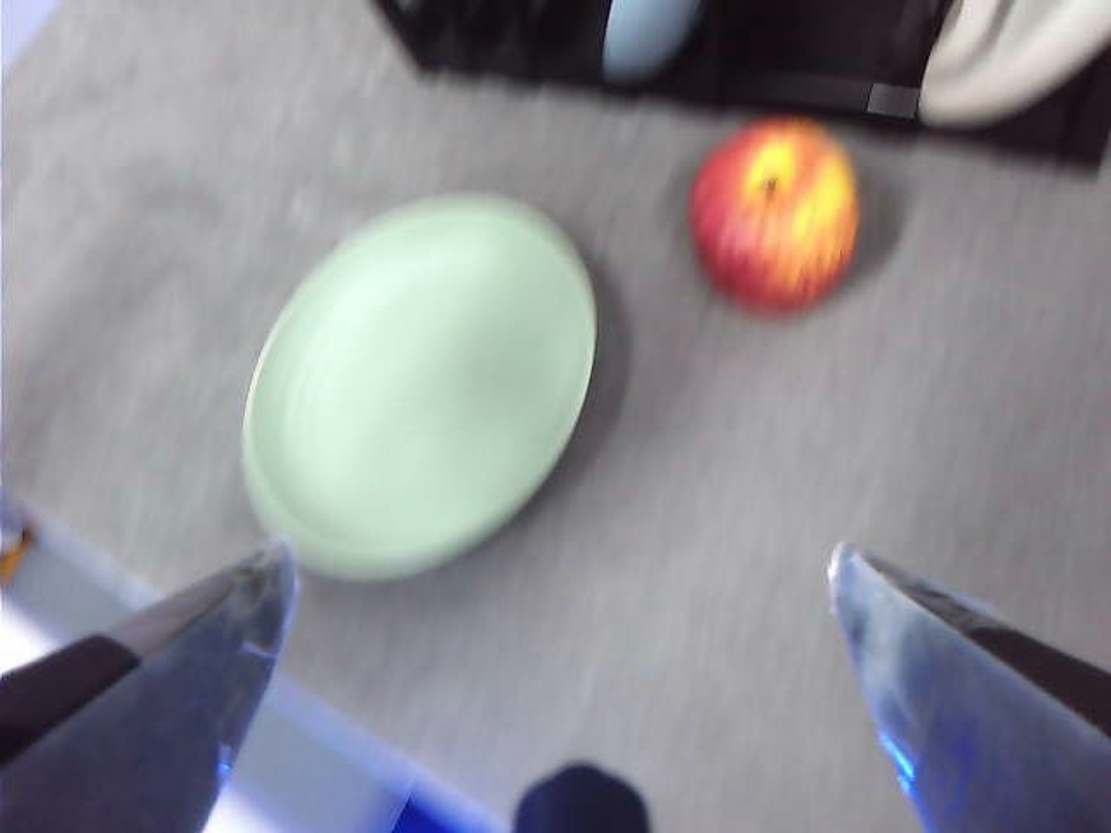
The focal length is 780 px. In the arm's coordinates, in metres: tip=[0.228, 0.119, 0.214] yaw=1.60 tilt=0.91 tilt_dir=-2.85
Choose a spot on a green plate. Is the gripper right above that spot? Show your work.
Green plate: at (422, 373)
Going straight down, the gripper lands at: (727, 722)
Offset right in the image ≈ -0.150 m
Offset up in the image ≈ 0.183 m
Image right, in the arm's axes = (cos(yaw), sin(yaw)) = (cos(1.60), sin(1.60)) = (-0.029, 1.000)
Image up, in the arm's axes = (-sin(yaw), cos(yaw)) = (-1.000, -0.029)
Move = offset right * image right + offset up * image up = -0.150 * (-0.029, 1.000) + 0.183 * (-1.000, -0.029) = (-0.179, -0.155) m
Target = tip + move = (0.228, 0.119) + (-0.179, -0.155) = (0.049, -0.036) m
Distance to move = sqrt((-0.179)^2 + (-0.155)^2) = 0.237 m
Lined up (within 0.02 m)? 0.237 >= 0.02, so no
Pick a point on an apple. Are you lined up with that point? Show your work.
Apple: at (773, 195)
Going straight down, the gripper lands at: (727, 722)
Offset right in the image ≈ 0.046 m
Offset up in the image ≈ 0.193 m
Image right, in the arm's axes = (cos(yaw), sin(yaw)) = (cos(1.60), sin(1.60)) = (-0.029, 1.000)
Image up, in the arm's axes = (-sin(yaw), cos(yaw)) = (-1.000, -0.029)
Move = offset right * image right + offset up * image up = 0.046 * (-0.029, 1.000) + 0.193 * (-1.000, -0.029) = (-0.194, 0.040) m
Target = tip + move = (0.228, 0.119) + (-0.194, 0.040) = (0.034, 0.159) m
Distance to move = sqrt((-0.194)^2 + 0.040^2) = 0.198 m
Lined up (within 0.02 m)? 0.198 >= 0.02, so no
